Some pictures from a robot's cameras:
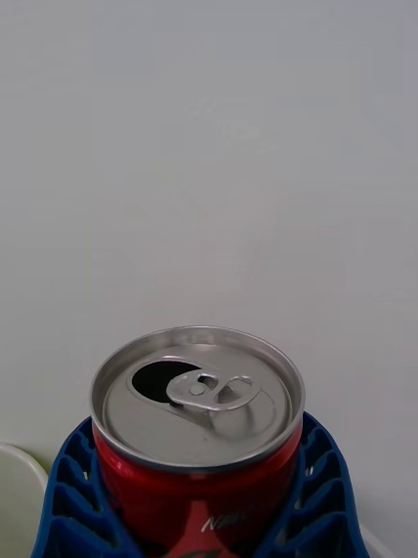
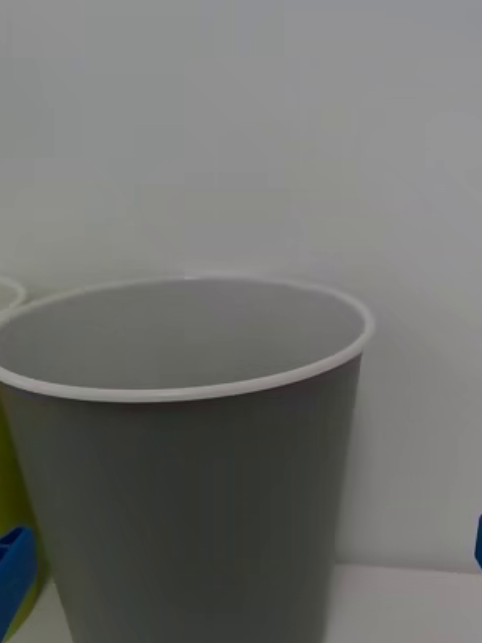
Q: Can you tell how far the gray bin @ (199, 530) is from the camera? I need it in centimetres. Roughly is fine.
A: 27
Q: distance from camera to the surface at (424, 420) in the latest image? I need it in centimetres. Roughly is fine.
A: 44
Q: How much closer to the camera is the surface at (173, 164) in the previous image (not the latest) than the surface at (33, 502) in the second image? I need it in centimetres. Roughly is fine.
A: 12
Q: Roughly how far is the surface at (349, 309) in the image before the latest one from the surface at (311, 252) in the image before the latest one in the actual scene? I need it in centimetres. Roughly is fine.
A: 4
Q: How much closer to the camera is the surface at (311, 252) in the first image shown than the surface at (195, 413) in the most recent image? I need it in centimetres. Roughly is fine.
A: 5
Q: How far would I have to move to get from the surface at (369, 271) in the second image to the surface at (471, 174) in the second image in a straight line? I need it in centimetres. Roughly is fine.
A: 9
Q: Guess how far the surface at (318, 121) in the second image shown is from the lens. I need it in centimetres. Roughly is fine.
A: 39
